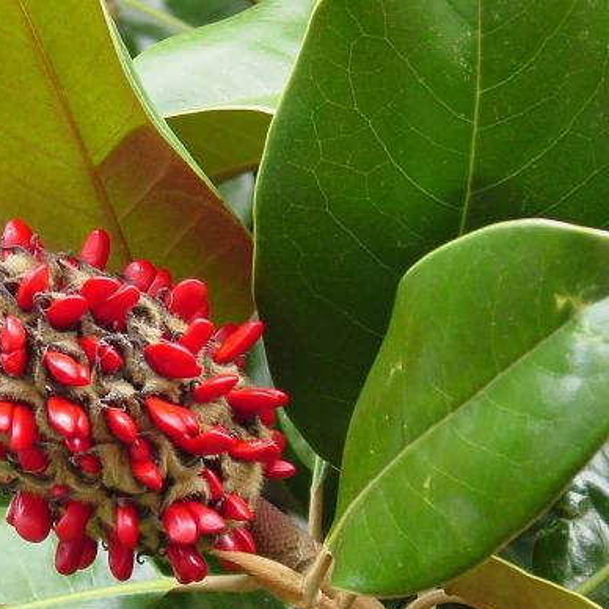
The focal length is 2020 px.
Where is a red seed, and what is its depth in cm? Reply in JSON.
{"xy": [256, 399], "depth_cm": 41.0}
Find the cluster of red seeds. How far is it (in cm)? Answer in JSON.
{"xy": [93, 399], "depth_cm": 39.0}
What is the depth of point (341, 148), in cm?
40.5
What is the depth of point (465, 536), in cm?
36.2
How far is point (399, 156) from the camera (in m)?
0.404
